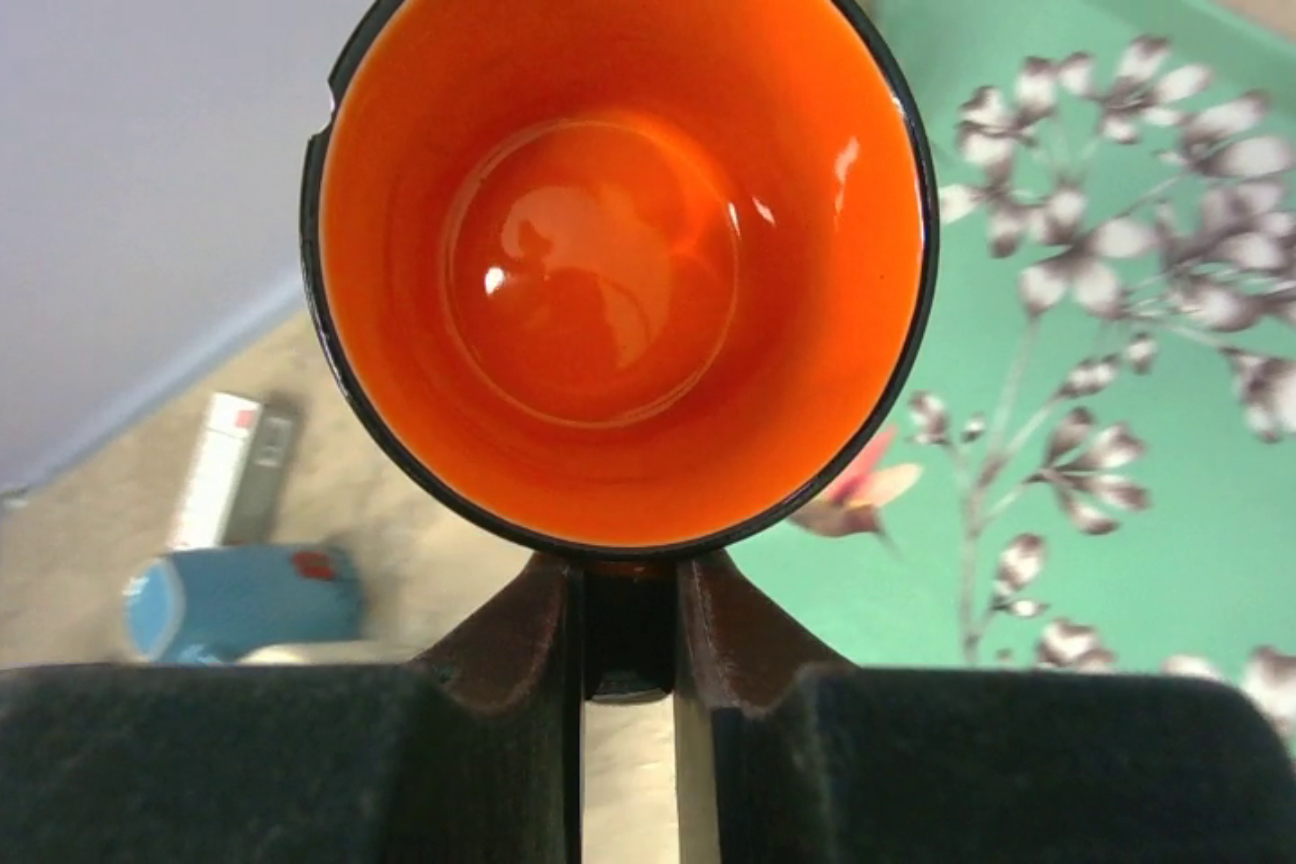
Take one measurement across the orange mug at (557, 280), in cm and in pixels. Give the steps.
Real span ≈ 8.2 cm
Endpoints: (306, 280), (931, 280)
Span in the image = 931 - 306 = 625 px
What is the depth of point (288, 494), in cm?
52.5
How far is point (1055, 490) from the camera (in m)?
0.280
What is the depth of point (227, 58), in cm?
39.3
